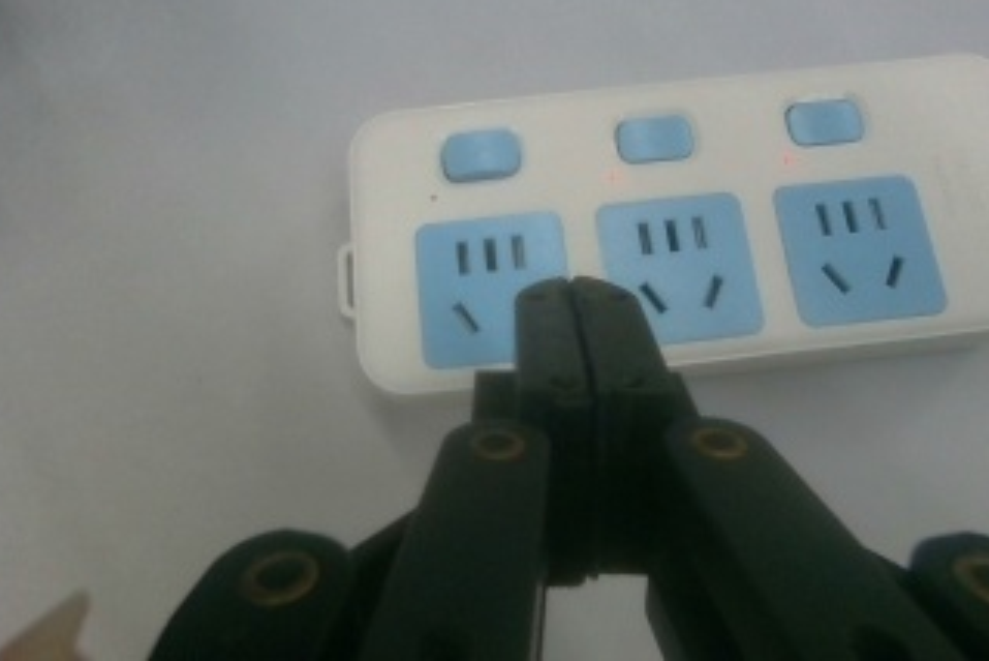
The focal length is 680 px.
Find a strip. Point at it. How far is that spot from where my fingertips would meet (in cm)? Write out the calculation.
Where the fingertips would meet: pixel (563, 327), depth ≈ 11.2 cm
Strip: pixel (940, 150), depth ≈ 16.1 cm
Ahead = object depth - fingertip depth = 16.1 - 11.2 = 4.9 cm
Right of the fingertips ≈ 9.5 cm
Down from the fingertips ≈ -4.0 cm
Straight-line distance = √(ahead² + right² + down²) = √(4.9² + 9.5² + (-4.0)²) = 11.4 cm
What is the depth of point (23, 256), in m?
0.190
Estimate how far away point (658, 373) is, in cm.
8.4
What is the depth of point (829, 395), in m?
0.177
